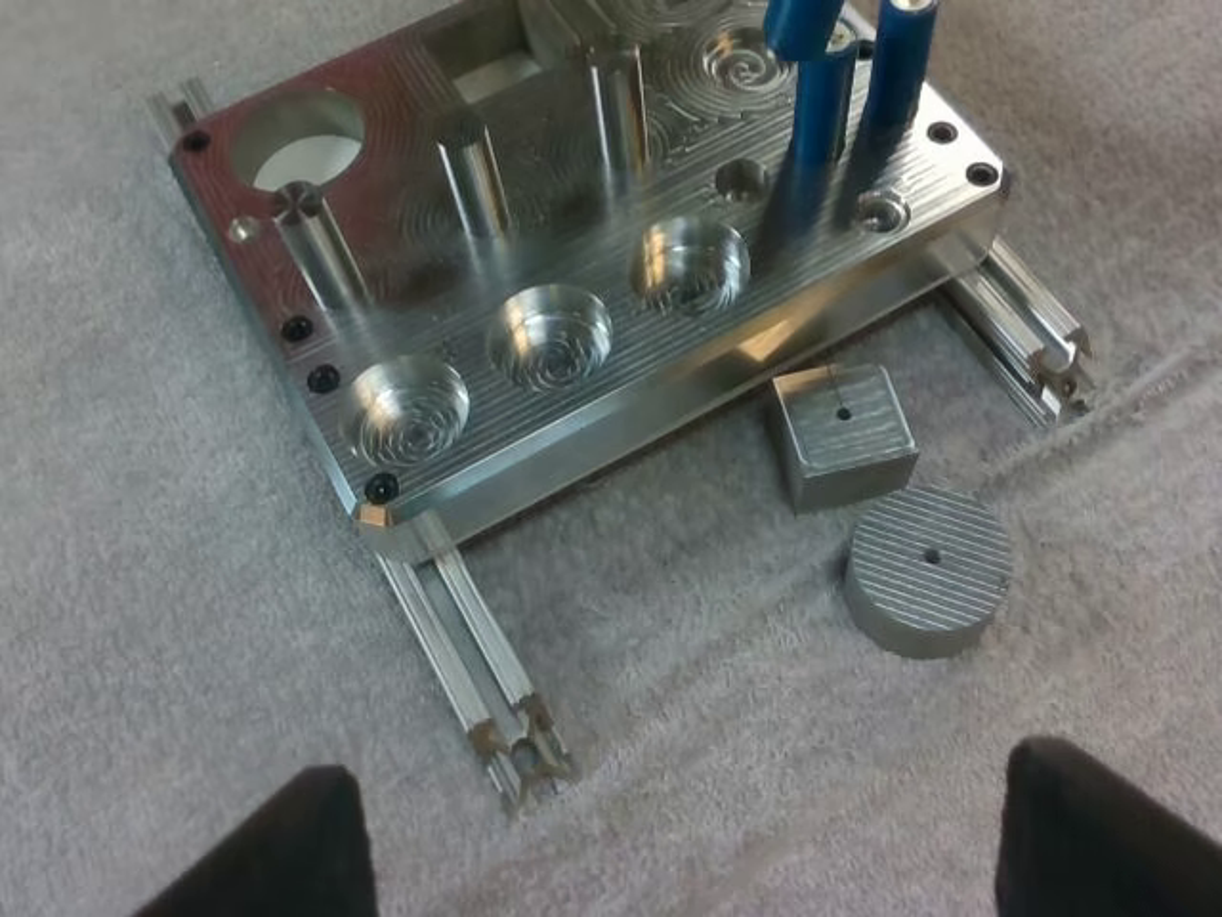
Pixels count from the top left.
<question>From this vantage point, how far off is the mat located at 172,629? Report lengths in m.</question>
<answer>0.401 m</answer>
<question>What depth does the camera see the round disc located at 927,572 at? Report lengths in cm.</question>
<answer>36.2 cm</answer>
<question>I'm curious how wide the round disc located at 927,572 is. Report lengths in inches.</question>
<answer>2.0 in</answer>
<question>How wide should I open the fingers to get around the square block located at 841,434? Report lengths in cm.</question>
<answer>4.3 cm</answer>
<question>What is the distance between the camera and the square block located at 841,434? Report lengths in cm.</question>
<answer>38.5 cm</answer>
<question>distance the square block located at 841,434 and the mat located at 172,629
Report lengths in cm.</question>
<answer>23.6 cm</answer>
